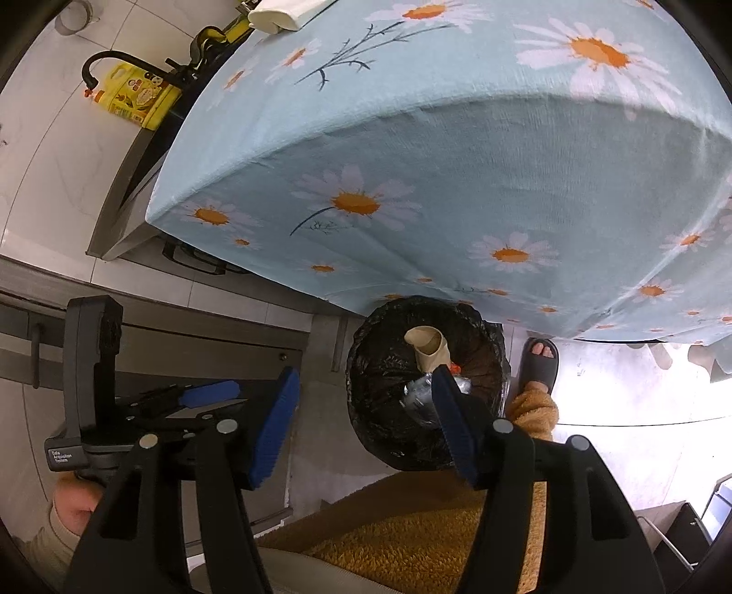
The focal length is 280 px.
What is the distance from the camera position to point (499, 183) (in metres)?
0.088

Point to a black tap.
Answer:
(136, 61)

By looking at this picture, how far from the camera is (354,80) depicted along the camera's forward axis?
73 millimetres

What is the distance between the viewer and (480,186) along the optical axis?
0.306 ft

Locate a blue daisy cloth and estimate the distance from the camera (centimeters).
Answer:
[458,160], 8.2 centimeters

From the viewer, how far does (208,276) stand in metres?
0.692

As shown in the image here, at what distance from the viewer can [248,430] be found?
7.1 cm

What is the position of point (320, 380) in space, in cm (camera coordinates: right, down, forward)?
(-16.7, 31.1, 108.3)

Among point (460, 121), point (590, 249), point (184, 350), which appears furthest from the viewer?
point (184, 350)

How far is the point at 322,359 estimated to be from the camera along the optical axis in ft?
3.597

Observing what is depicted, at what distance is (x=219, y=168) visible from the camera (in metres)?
0.110

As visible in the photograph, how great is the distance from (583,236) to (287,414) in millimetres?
151

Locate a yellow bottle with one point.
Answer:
(137, 98)

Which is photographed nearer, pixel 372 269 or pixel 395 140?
pixel 395 140

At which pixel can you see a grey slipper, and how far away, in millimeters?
(542,366), 612 millimeters

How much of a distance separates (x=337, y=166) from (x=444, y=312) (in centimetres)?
31.9

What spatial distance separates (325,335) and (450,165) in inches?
41.48

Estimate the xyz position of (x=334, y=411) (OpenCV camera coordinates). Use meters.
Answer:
(-0.110, 0.423, 1.030)

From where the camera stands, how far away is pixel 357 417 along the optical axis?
40.7 centimetres

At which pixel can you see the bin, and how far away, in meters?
[389,366], 0.479 meters

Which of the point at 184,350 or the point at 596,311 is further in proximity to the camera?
the point at 184,350

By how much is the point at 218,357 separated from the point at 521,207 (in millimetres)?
885
